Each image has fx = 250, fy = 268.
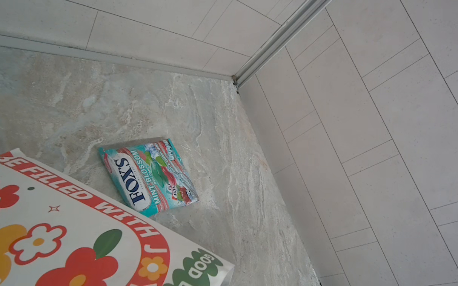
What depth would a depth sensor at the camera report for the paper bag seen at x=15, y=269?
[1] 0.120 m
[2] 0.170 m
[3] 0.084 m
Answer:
2
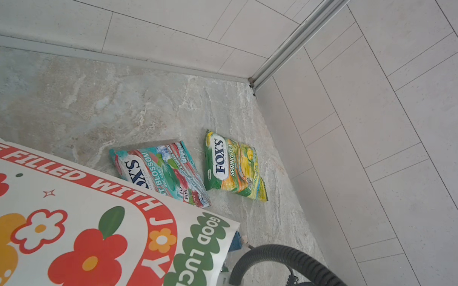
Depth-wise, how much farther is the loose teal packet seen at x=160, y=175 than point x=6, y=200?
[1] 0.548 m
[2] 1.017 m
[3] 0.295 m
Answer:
3
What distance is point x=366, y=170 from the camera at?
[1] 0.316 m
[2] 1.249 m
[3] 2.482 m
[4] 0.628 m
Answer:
4
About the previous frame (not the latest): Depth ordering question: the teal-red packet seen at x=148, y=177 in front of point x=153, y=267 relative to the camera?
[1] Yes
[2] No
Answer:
2
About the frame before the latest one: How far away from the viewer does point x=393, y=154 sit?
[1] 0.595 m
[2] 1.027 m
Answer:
1
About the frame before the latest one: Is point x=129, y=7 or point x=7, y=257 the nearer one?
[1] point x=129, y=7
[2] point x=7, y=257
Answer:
2
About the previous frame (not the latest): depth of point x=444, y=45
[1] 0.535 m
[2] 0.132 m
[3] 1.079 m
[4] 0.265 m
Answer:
1
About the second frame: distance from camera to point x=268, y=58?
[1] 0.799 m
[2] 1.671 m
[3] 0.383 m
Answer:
1
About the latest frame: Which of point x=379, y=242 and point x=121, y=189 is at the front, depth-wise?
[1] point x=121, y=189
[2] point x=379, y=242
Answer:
1
